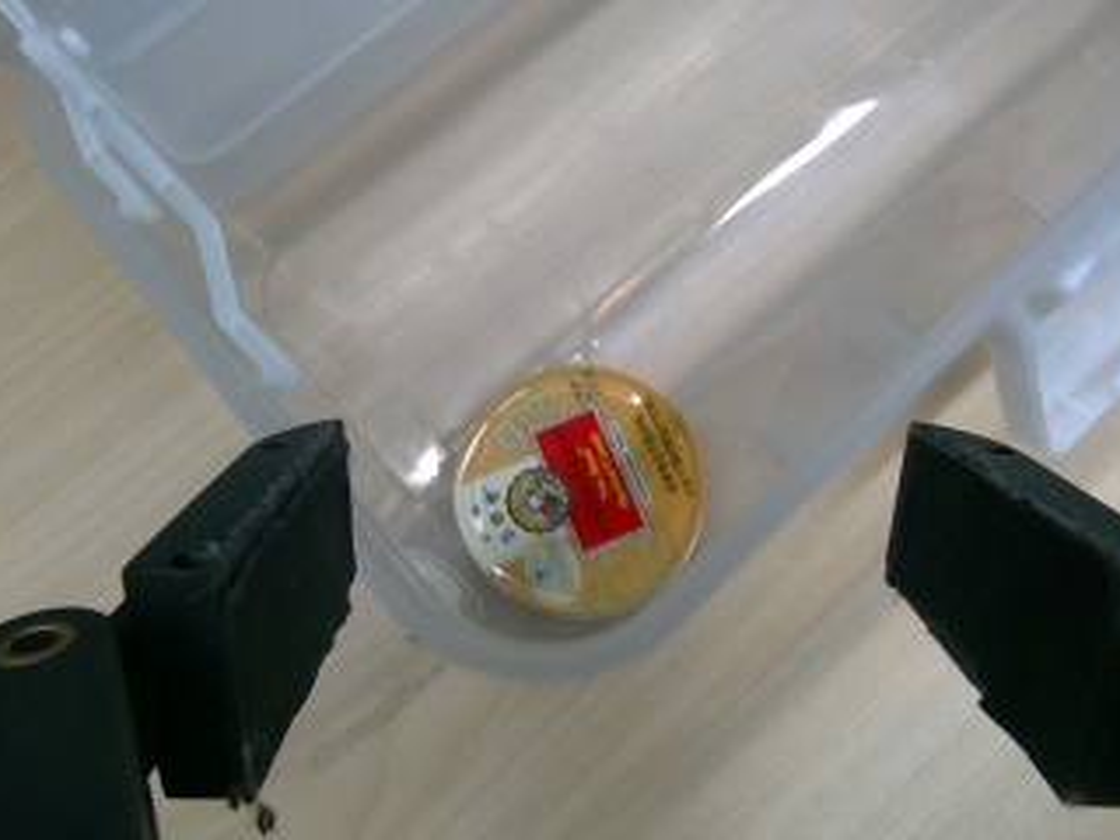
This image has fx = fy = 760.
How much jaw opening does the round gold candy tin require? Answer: ~68 mm.
